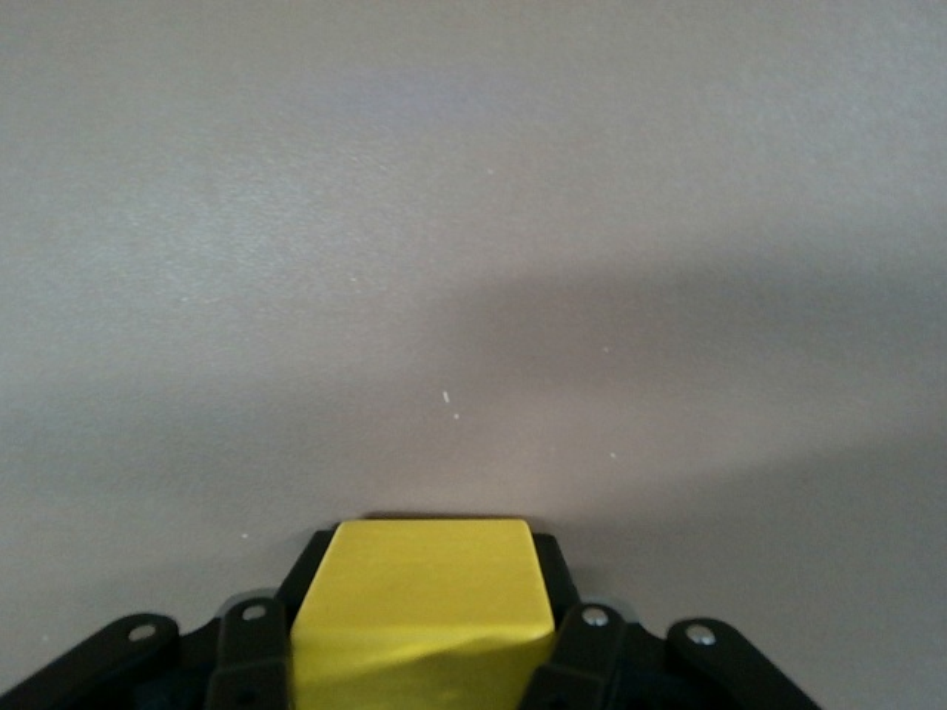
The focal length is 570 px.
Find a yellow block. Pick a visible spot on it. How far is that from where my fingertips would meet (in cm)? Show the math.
Where the fingertips would meet: at (439, 565), depth ~ 16.4 cm
Yellow block: at (425, 614), depth ~ 11.1 cm
Forward = object depth - fingertip depth = 11.1 - 16.4 = -5.3 cm
Right of the fingertips ~ 0.1 cm
Down from the fingertips ~ -0.9 cm
Total distance = sqrt(forward**2 + right**2 + down**2) = sqrt((-5.3)**2 + 0.1**2 + (-0.9)**2) = 5.4 cm
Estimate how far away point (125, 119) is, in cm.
14.6
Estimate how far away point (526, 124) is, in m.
0.138
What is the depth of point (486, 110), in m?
0.138
